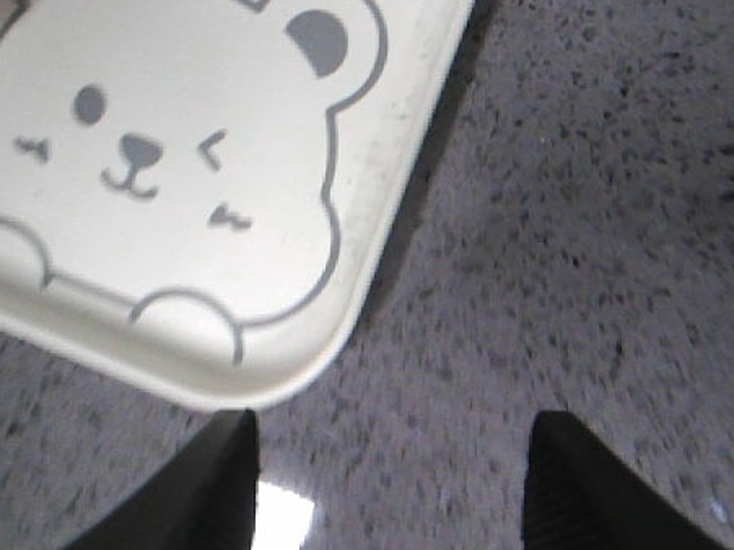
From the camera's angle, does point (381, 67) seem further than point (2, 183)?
No

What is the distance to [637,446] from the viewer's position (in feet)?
0.600

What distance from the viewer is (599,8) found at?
18.7 centimetres

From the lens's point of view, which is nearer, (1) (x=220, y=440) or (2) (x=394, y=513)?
(1) (x=220, y=440)

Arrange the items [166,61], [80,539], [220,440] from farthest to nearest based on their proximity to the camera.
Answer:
[166,61] → [220,440] → [80,539]

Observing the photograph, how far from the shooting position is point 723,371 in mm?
179

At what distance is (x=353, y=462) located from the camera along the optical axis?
19.6 cm

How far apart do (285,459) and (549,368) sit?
6.8 centimetres

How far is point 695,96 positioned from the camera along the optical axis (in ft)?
0.597

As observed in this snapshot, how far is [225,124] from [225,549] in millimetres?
127

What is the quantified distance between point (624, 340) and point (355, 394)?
2.56 inches

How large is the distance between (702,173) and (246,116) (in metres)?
0.110

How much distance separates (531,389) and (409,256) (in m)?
0.043

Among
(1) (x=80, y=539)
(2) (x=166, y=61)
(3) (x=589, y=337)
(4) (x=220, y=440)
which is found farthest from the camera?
(2) (x=166, y=61)

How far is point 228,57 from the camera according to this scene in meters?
0.203

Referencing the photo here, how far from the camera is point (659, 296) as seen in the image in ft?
0.599

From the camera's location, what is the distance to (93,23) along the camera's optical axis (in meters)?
0.210

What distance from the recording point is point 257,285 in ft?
0.657

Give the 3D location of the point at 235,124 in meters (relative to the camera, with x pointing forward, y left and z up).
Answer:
(0.202, 0.033, 0.038)

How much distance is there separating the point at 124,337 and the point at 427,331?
76mm

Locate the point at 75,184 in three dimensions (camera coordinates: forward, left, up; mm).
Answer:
(211, 75, 23)

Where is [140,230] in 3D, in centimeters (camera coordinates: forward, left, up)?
(20.7, 5.7, 1.1)
